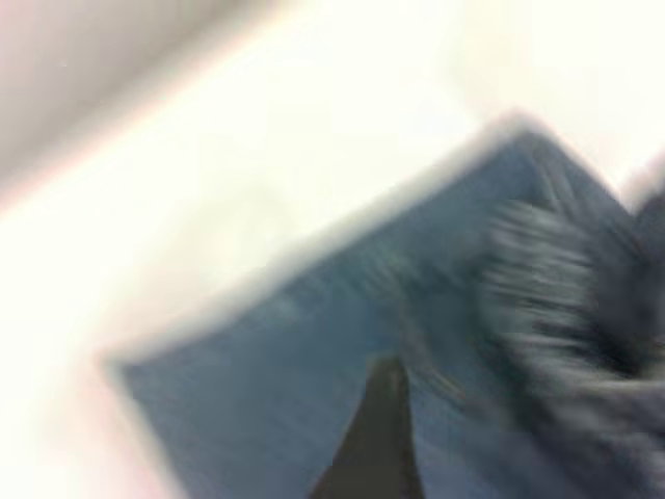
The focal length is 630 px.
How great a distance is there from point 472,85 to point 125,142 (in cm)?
26.2

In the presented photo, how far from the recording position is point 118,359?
40.5 centimetres

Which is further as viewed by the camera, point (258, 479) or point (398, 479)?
point (258, 479)

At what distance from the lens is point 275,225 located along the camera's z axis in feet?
1.430

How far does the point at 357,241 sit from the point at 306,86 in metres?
0.140

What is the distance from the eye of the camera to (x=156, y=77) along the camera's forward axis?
0.506m

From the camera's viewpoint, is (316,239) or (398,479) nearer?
(398,479)

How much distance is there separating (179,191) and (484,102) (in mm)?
229

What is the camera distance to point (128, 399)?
1.285ft

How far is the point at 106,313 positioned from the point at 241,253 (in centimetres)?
9.6

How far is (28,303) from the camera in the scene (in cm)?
42.8

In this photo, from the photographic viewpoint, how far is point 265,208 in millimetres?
443

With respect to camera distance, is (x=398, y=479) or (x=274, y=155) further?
(x=274, y=155)

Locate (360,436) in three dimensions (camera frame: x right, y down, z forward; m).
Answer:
(0.003, 0.027, 0.095)

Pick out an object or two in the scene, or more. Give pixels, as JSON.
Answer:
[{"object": "waistband", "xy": [561, 301]}, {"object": "denim", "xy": [313, 355]}]

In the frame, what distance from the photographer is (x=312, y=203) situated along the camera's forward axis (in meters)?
0.441

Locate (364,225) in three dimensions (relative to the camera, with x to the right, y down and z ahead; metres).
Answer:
(0.017, -0.022, 0.428)

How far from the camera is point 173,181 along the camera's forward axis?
0.461 metres
